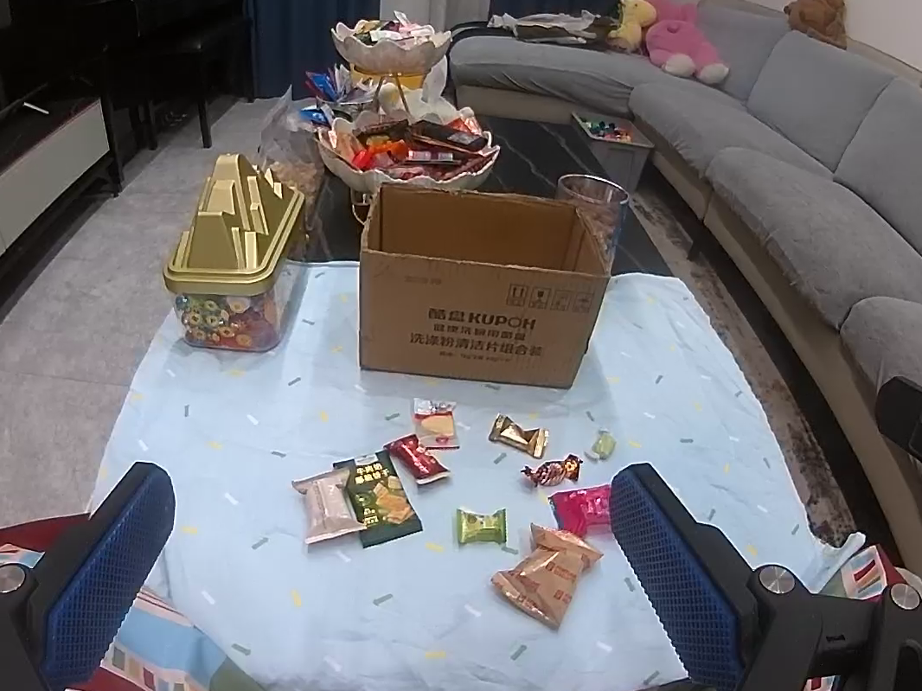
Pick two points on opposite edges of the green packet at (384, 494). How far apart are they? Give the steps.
Physical span ~ 4.5 cm
Edges: (354, 505), (403, 488)
Span in the image = sqrt((403 - 354)**2 + (505 - 488)**2) = 52 px
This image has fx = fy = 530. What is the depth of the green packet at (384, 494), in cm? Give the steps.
Distance = focal length * physical span / span in the image = 530 * 4.5 / 52 = 45.9 cm
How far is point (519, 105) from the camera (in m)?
2.033
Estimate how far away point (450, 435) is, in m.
0.501
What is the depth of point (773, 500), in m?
0.431
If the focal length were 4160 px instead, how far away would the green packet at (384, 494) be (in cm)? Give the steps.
Distance = focal length * physical span / span in the image = 4160 * 4.5 / 52 = 360.0 cm
